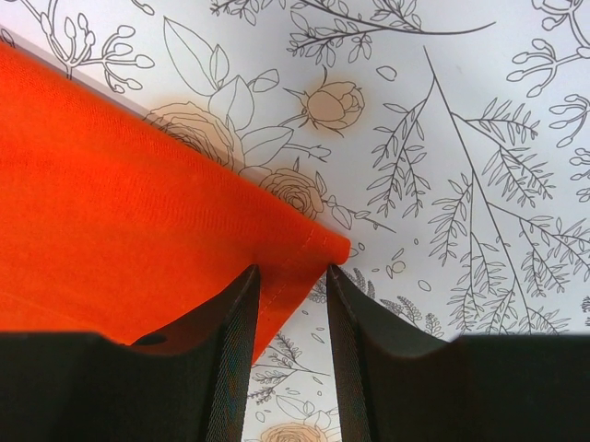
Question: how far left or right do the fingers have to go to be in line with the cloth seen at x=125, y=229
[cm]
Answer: left 6.6 cm

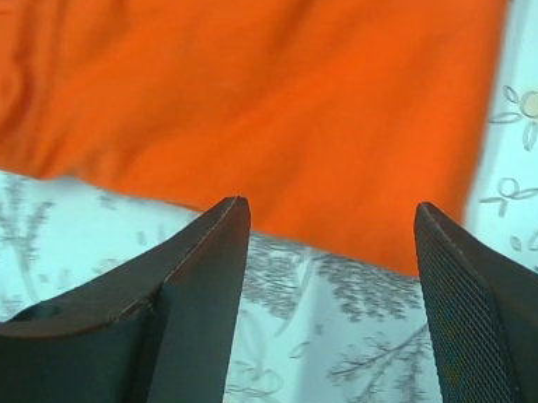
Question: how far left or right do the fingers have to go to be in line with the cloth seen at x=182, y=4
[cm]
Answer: left 5.9 cm

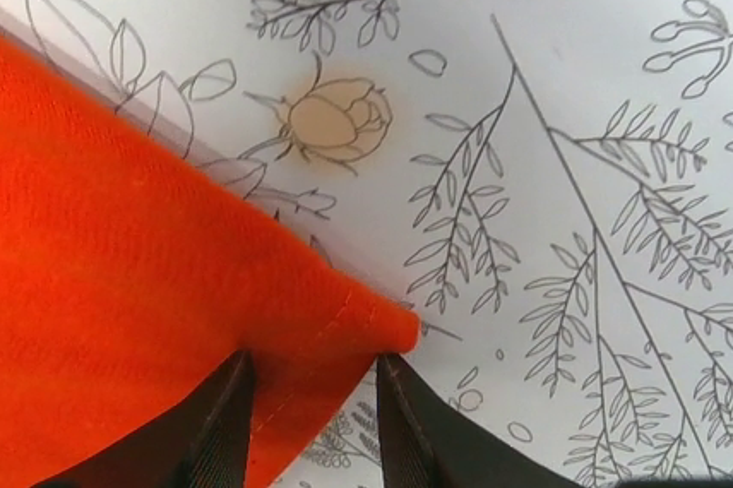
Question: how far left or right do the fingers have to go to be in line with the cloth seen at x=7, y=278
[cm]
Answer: left 6.2 cm

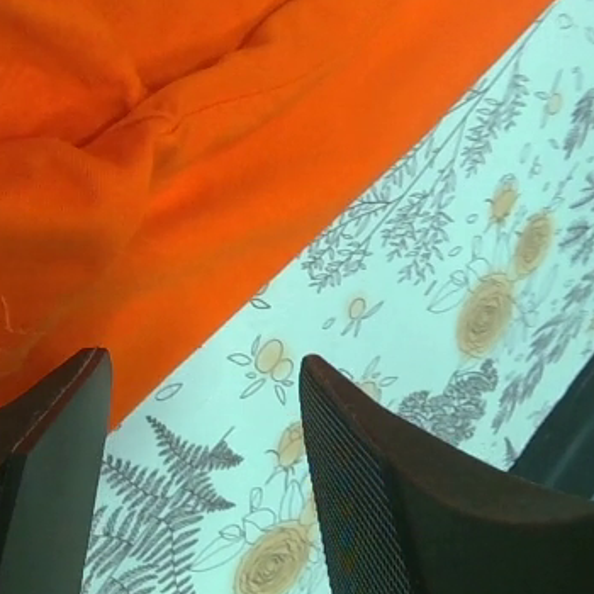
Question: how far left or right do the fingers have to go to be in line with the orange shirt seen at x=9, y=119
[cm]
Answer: left 4.5 cm

